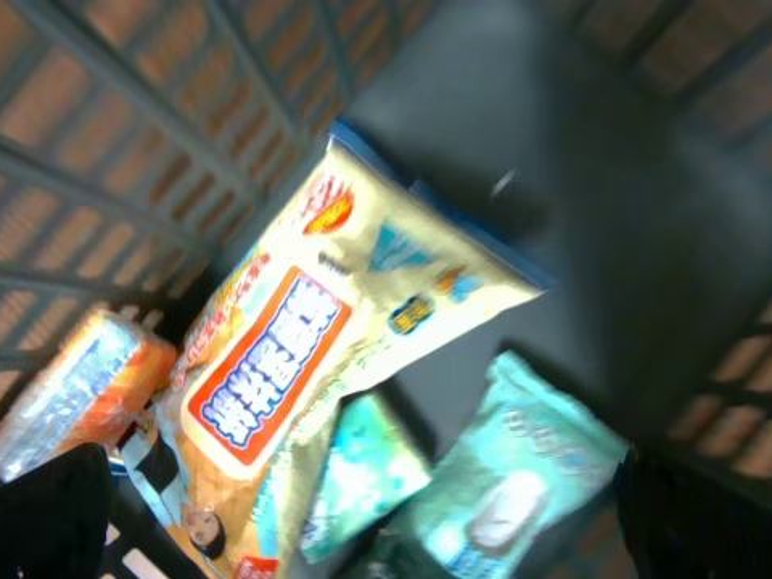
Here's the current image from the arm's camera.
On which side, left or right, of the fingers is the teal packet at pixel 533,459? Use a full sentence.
With the gripper as reference, the teal packet at pixel 533,459 sits to the right.
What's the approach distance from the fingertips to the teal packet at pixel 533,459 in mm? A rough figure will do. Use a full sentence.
Moving straight along its axis, the tool tip reaches the level of the teal packet at pixel 533,459 after 111 millimetres.
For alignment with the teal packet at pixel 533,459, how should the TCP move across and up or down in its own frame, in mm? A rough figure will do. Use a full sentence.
The sideways and vertical offset from the gripper's axis to the teal packet at pixel 533,459 is 81 millimetres to the right and 103 millimetres down.
